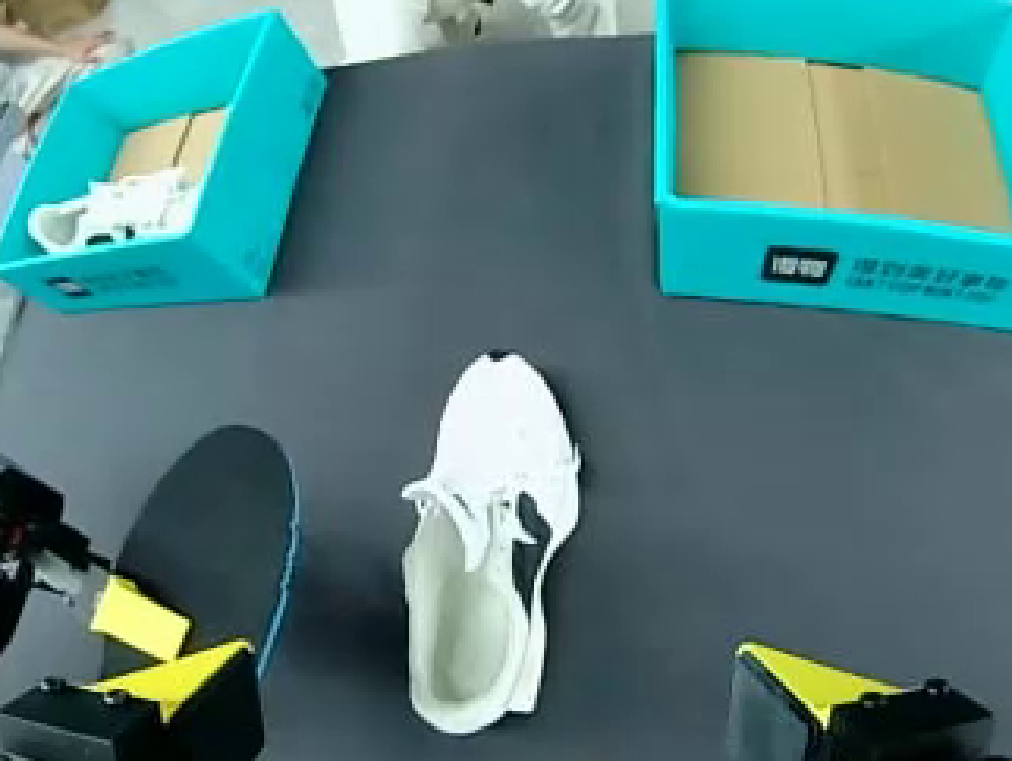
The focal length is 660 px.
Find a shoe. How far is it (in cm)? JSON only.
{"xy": [482, 539], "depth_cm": 40.4}
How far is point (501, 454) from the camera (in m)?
0.48
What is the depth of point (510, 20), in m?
1.62
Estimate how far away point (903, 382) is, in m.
0.48
